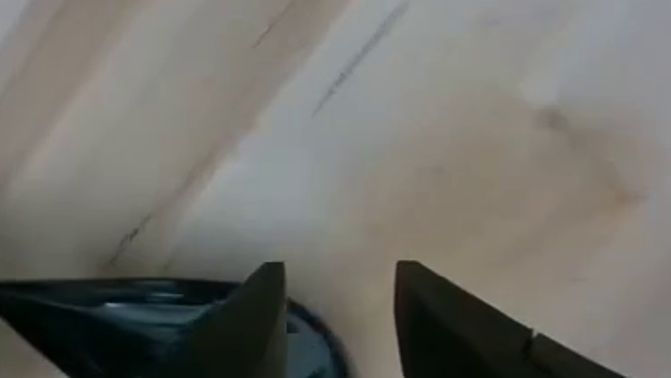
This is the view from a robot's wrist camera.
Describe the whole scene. A pale, wood-like surface with brownish bands and a few dark streaks fills most of the view. At the bottom left is a dark, glossy object with a curved rim, partly cut off by the edge of the photo. Two black gripper fingers reach in from the bottom, and the left one overlaps the glossy object.
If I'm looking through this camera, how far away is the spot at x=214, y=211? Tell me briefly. The depth of the spot at x=214, y=211 is 0.16 metres.
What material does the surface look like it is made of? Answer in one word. Wood
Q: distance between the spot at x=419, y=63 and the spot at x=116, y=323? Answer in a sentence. From the spot at x=419, y=63 to the spot at x=116, y=323 it is 0.11 metres.
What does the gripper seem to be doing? Possibly reaching for an object
